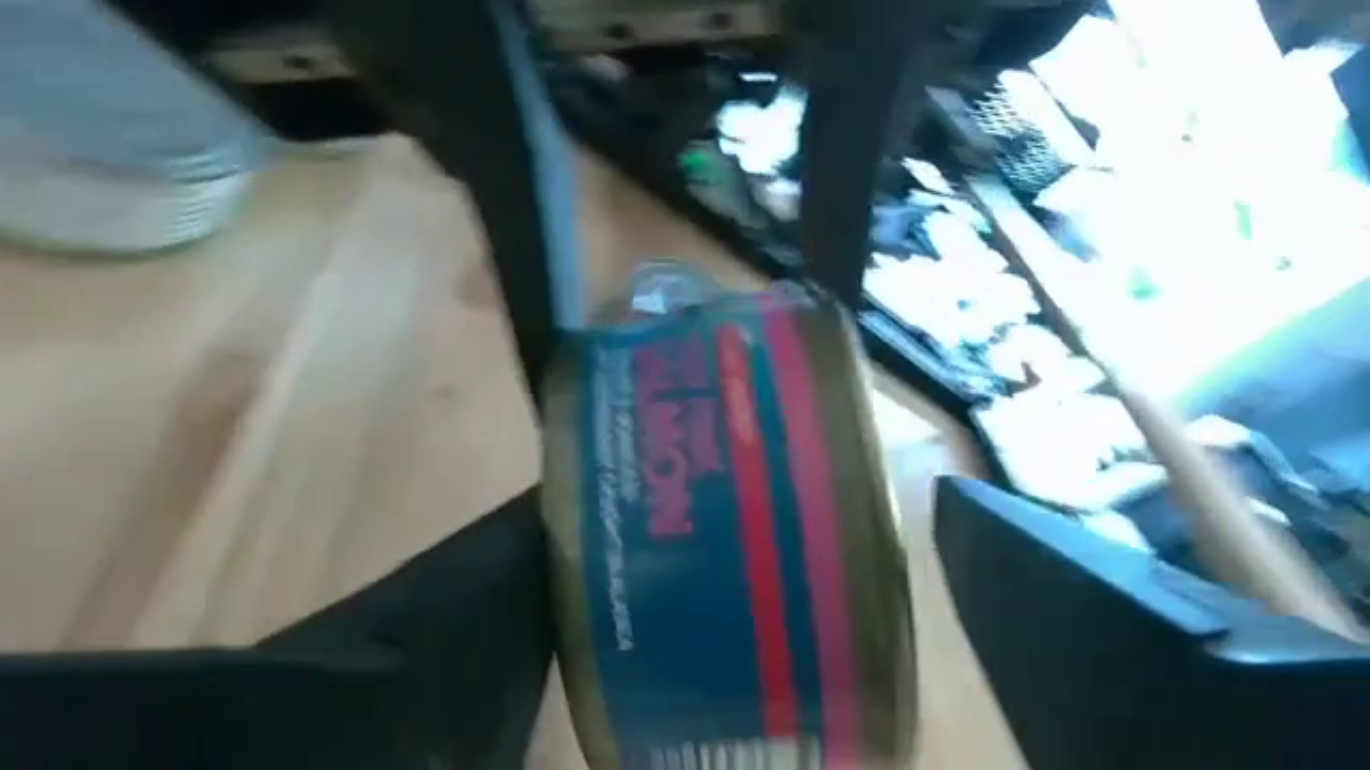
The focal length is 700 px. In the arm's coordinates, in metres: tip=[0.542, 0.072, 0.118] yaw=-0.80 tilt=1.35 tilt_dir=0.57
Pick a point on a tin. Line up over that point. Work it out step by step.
Tin: at (718, 503)
Where the gripper would land: (422, 755)
Gap right in the picture ~ -0.020 m (measured parallel to the ground, though from here the point appears right of the landing spot)
Gap up in the picture ~ -0.019 m (measured parallel to the ground, though from here the point appears above the landing spot)
Picture right, in the arm's axes = (cos(yaw), sin(yaw)) = (cos(-0.80), sin(-0.80)) = (0.697, -0.717)
Picture up, in the arm's axes = (-sin(yaw), cos(yaw)) = (0.717, 0.697)
Move = gap right * picture right + gap up * picture up = -0.020 * (0.697, -0.717) + (-0.019) * (0.717, 0.697) = (-0.028, 0.001) m
Target = tip + move = (0.542, 0.072) + (-0.028, 0.001) = (0.514, 0.073) m
Length of the move = sqrt((-0.028)**2 + 0.001**2) = 0.028 m
Already lined up (within 0.02 m)? 0.028 >= 0.02, so no
